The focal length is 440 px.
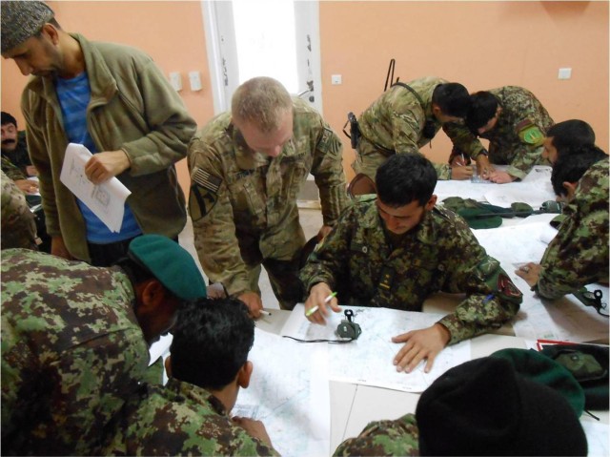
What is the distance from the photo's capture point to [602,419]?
3.29 ft

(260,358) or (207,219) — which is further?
(207,219)

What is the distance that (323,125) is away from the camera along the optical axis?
1.61m

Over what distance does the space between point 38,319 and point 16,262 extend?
6.4 inches

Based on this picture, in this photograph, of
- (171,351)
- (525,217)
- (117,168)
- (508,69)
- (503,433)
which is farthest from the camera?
(508,69)

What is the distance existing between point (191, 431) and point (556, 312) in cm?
118

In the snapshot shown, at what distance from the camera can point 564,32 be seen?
3207 millimetres

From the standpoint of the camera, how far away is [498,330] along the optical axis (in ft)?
4.30

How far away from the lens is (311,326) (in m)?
1.33

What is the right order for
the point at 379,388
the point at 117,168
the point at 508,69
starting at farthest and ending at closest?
the point at 508,69
the point at 117,168
the point at 379,388

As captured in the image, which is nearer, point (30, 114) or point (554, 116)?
point (30, 114)

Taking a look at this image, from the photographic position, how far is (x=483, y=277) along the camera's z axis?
1345mm

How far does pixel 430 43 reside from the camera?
3.38 m

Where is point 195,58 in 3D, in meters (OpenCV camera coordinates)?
(-0.90, -1.40, 3.62)

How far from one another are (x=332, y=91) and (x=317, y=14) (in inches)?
23.2

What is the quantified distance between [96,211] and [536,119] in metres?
2.50

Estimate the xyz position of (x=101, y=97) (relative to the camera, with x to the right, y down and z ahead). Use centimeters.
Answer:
(-64, -41, 138)

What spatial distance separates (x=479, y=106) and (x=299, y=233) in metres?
1.51

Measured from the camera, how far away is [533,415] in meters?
0.60

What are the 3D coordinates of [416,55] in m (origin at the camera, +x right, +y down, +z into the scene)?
(0.87, -1.35, 3.44)

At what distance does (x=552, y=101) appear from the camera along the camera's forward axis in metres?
3.42

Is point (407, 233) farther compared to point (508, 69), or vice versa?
point (508, 69)

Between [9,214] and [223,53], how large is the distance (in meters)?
2.85
